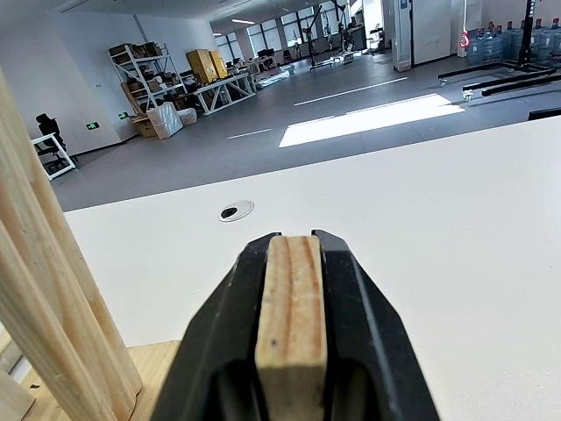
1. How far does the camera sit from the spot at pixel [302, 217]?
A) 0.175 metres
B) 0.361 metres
B
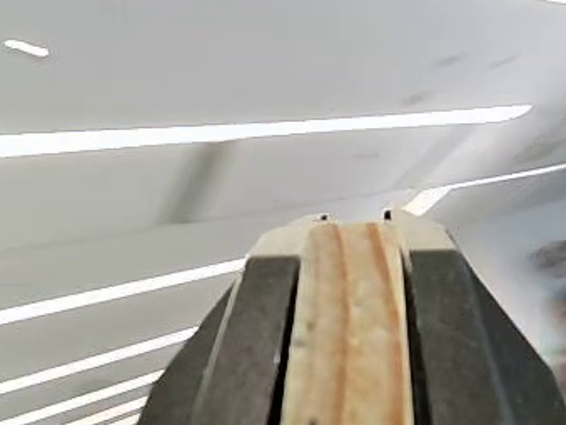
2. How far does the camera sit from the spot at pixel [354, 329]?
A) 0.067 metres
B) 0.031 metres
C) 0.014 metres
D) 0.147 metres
A
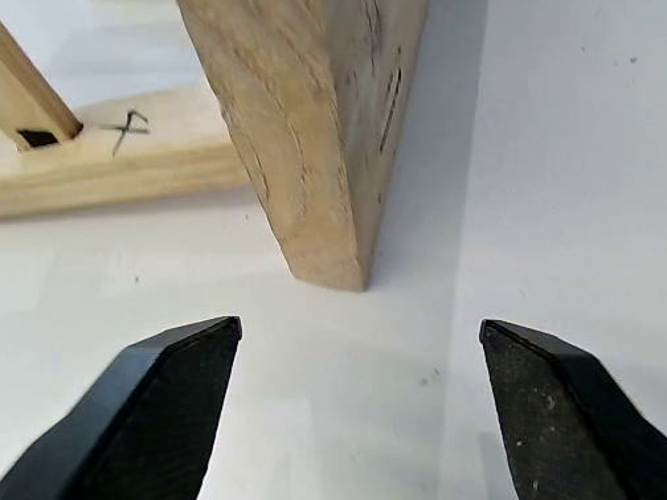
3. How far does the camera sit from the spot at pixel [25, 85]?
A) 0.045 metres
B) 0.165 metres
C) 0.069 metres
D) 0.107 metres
B
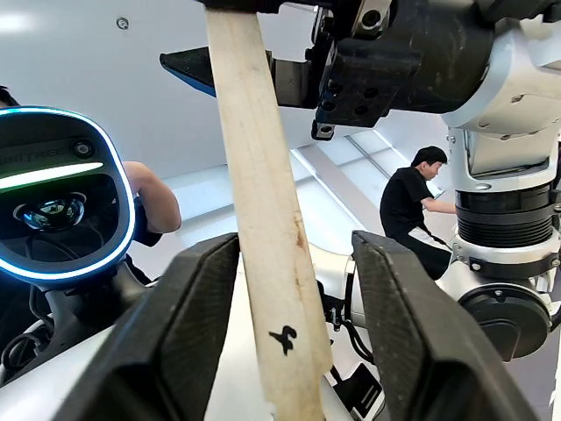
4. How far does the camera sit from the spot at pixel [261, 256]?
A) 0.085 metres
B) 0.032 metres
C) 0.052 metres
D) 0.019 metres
A
